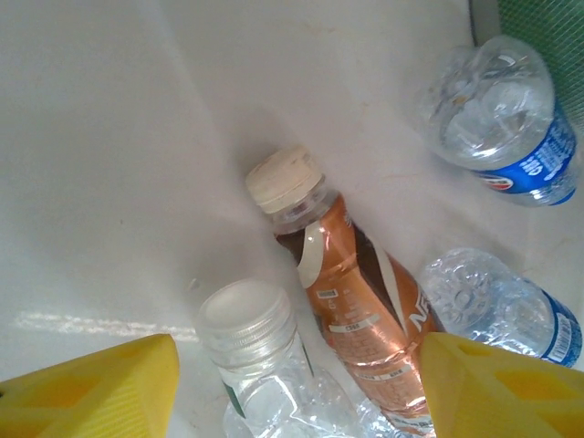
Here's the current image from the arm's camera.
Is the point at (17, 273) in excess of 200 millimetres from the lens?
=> no
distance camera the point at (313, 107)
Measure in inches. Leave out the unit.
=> 7.2
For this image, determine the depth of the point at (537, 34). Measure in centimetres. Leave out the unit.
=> 19.8
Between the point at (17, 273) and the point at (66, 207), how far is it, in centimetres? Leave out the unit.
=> 3.0
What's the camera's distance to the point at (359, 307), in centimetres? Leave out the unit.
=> 16.1
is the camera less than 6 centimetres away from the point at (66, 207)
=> no
